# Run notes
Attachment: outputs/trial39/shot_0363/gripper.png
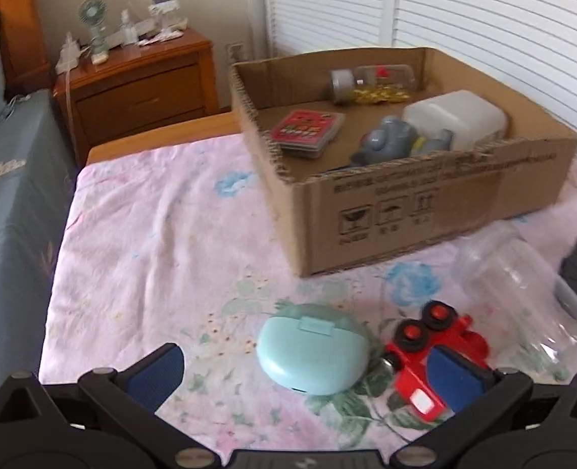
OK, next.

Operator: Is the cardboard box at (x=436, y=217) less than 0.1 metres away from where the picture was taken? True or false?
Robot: False
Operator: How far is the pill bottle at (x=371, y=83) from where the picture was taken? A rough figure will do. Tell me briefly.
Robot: Approximately 0.39 metres.
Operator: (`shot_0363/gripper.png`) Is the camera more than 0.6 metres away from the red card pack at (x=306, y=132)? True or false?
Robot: False
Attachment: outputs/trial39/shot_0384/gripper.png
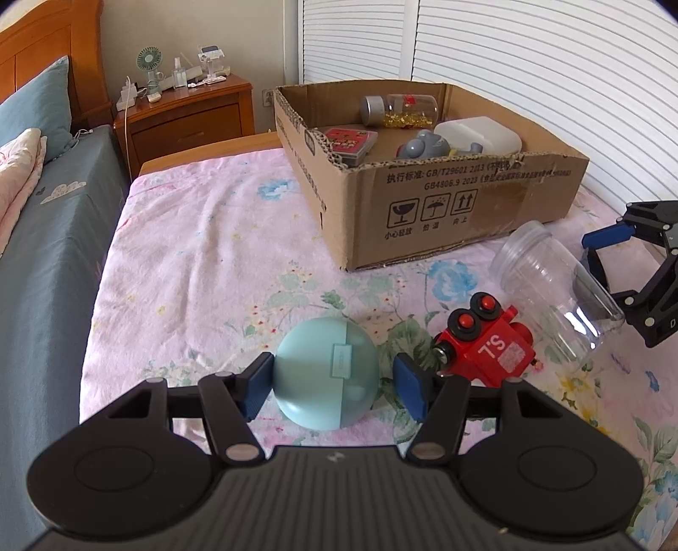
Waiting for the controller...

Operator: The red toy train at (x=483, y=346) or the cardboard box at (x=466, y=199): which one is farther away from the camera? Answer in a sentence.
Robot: The cardboard box is further away.
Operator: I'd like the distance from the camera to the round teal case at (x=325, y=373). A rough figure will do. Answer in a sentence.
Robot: It's roughly 0.13 metres from the lens.
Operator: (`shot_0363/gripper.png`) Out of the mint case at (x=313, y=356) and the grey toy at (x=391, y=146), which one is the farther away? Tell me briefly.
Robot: Looks like the grey toy.
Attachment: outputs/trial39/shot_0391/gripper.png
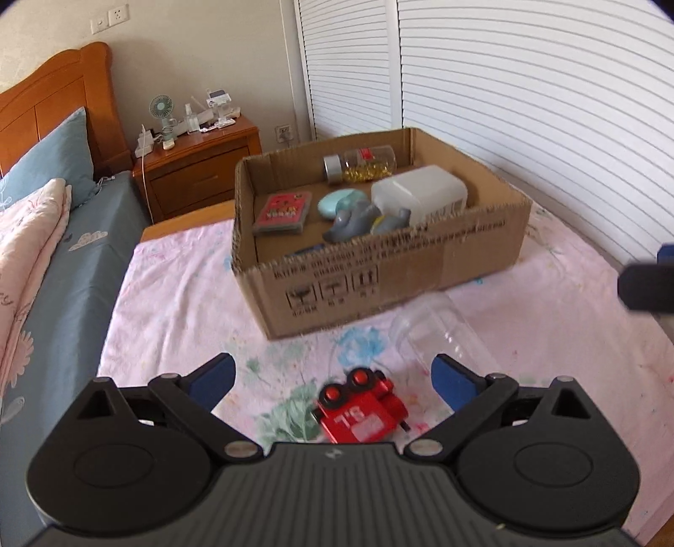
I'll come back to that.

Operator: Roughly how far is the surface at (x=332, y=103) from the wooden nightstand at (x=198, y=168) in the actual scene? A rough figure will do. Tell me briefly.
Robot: Straight line: 0.59 metres.
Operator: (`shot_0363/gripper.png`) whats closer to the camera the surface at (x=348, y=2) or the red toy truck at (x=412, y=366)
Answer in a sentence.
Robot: The red toy truck at (x=412, y=366) is closer to the camera.
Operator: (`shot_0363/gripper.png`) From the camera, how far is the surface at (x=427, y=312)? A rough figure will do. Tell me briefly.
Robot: About 0.19 metres from the camera.
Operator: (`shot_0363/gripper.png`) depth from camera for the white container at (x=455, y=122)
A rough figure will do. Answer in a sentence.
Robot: I'd say 0.28 metres.
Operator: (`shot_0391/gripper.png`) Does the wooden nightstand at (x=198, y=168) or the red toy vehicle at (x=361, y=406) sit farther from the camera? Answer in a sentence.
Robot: The wooden nightstand lies farther out.
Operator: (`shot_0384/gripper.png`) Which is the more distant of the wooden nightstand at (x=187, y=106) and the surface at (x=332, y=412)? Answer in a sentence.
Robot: The wooden nightstand at (x=187, y=106) is further away.
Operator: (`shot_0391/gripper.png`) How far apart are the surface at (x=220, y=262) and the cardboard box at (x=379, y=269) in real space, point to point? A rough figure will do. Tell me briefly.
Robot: Straight line: 0.20 metres.
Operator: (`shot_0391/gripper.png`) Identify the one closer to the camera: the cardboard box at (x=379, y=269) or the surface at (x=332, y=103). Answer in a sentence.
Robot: The cardboard box at (x=379, y=269) is nearer.
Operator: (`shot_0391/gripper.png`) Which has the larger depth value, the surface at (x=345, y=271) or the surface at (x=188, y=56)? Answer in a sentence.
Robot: The surface at (x=188, y=56) is further away.
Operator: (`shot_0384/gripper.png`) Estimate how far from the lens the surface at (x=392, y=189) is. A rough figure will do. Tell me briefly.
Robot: 0.17 metres, roughly.
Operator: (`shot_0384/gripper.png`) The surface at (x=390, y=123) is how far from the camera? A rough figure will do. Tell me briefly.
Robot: 0.35 metres.
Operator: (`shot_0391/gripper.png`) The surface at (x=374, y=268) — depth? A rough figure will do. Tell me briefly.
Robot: Maybe 0.23 metres.
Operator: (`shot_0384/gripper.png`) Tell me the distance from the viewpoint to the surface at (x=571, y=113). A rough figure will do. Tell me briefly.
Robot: Close to 0.38 metres.
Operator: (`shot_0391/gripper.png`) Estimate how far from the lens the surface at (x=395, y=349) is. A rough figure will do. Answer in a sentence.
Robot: It's 0.24 metres away.
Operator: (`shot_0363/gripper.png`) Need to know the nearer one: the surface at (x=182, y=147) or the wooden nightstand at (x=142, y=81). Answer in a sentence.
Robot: The surface at (x=182, y=147) is closer to the camera.
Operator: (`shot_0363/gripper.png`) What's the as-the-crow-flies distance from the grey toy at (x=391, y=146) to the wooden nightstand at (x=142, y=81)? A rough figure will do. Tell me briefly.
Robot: 0.94 metres or so.
